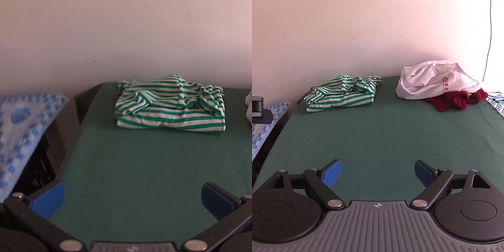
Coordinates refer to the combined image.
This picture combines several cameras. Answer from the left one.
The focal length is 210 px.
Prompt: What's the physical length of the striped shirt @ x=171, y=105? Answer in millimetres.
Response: 251 mm.

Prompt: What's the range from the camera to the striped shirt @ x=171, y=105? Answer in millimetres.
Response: The camera is 475 mm from the striped shirt @ x=171, y=105.

